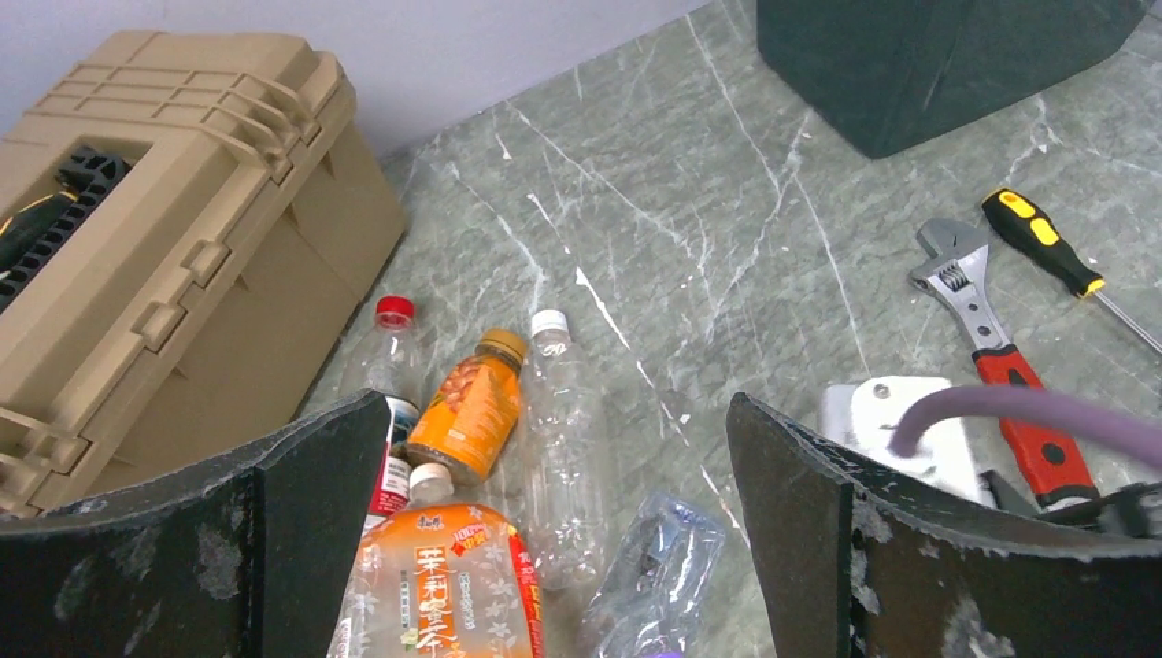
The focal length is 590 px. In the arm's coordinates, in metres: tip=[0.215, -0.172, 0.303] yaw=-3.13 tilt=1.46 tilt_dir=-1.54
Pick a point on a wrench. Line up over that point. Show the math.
Wrench: at (950, 277)
Where the gripper would land: (643, 596)
Error right in the picture ≈ 0.247 m
Error up in the picture ≈ 0.216 m
Picture right, in the arm's axes = (cos(yaw), sin(yaw)) = (cos(-3.13), sin(-3.13)) = (-1.000, -0.012)
Picture up, in the arm's axes = (-sin(yaw), cos(yaw)) = (0.012, -1.000)
Move = error right × picture right + error up × picture up = 0.247 × (-1.000, -0.012) + 0.216 × (0.012, -1.000) = (-0.244, -0.219) m
New position = tip + move = (0.215, -0.172) + (-0.244, -0.219) = (-0.029, -0.391) m
Distance to move = √((-0.244)² + (-0.219)²) = 0.328 m
Already lined up (within 0.02 m)? 0.328 ≥ 0.02, so no
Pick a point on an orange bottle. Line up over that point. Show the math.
Orange bottle: at (458, 437)
Where the gripper would land: (643, 596)
Error right in the picture ≈ -0.121 m
Error up in the picture ≈ 0.095 m
Picture right, in the arm's axes = (cos(yaw), sin(yaw)) = (cos(-3.13), sin(-3.13)) = (-1.000, -0.012)
Picture up, in the arm's axes = (-sin(yaw), cos(yaw)) = (0.012, -1.000)
Move = error right × picture right + error up × picture up = -0.121 × (-1.000, -0.012) + 0.095 × (0.012, -1.000) = (0.122, -0.094) m
New position = tip + move = (0.215, -0.172) + (0.122, -0.094) = (0.337, -0.266) m
Distance to move = √(0.122² + (-0.094)²) = 0.154 m
Already lined up (within 0.02 m)? 0.154 ≥ 0.02, so no
